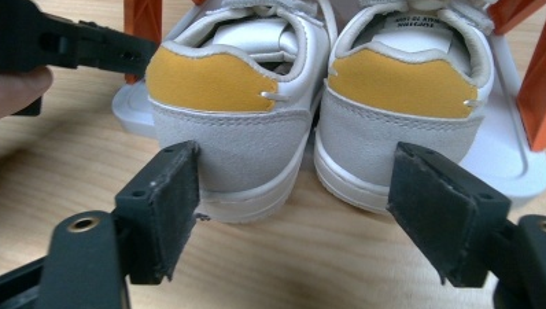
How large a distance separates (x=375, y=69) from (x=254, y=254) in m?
0.094

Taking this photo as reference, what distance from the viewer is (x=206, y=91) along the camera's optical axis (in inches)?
3.45

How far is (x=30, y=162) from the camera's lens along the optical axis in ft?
0.572

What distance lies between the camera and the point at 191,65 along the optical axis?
8.5 cm

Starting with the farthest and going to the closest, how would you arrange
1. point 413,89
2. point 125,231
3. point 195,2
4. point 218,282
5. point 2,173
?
point 195,2, point 2,173, point 218,282, point 413,89, point 125,231

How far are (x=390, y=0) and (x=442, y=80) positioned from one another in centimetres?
3.8

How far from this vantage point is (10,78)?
120 millimetres

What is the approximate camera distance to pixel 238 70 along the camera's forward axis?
8.5 cm

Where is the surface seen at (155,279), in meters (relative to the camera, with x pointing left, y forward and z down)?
(0.027, 0.069, 0.029)

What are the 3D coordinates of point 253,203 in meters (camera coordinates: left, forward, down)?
(0.007, 0.110, 0.018)

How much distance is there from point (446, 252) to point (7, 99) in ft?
0.552

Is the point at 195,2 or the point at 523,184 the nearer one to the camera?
the point at 523,184

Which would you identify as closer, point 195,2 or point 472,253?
point 472,253

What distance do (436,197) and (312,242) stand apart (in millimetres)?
73

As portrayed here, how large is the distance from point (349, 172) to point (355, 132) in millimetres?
19

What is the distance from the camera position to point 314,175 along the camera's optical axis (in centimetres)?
16.1

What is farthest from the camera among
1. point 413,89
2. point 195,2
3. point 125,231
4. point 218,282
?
point 195,2

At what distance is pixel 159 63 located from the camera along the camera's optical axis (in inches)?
3.54

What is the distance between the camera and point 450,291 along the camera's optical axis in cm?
12.4

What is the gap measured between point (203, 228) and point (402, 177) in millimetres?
95

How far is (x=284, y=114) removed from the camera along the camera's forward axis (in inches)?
3.73

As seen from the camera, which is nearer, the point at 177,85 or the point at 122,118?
the point at 177,85

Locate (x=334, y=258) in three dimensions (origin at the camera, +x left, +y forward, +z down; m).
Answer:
(-0.027, 0.134, 0.047)
